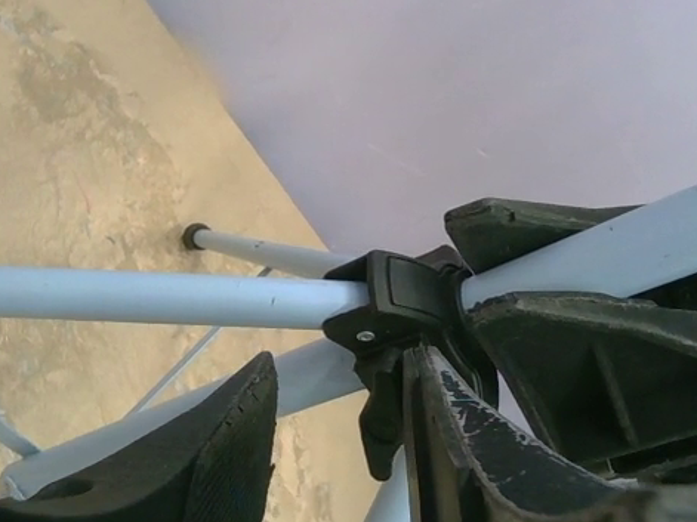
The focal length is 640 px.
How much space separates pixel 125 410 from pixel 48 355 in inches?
2.13

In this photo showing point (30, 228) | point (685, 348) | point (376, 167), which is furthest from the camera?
point (376, 167)

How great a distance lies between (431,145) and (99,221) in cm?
30.0

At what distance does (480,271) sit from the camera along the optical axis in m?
0.167

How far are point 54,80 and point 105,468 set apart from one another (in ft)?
1.336

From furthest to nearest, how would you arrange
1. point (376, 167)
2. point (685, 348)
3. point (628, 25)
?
point (376, 167) > point (628, 25) > point (685, 348)

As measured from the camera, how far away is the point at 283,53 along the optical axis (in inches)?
22.55

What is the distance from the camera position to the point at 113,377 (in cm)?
37.8

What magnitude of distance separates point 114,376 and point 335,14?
0.347m

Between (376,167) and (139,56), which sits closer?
(139,56)

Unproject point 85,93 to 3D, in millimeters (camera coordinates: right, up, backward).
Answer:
(-182, 116, -446)

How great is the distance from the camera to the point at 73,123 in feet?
1.402

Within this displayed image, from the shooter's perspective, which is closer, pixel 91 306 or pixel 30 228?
pixel 91 306

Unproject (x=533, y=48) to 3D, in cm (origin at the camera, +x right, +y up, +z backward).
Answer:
(15.3, 17.6, -51.4)

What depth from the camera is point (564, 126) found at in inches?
21.25

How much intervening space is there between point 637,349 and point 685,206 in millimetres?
40

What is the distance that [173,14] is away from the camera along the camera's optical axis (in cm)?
56.6

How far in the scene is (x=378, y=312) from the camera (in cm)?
15.0

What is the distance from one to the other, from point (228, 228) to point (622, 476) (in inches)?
15.13

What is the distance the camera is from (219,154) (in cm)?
54.5

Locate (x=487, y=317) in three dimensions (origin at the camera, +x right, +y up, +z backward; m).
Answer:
(0.030, -0.012, -0.137)

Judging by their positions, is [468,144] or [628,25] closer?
[628,25]

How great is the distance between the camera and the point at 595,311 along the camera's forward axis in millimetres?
144
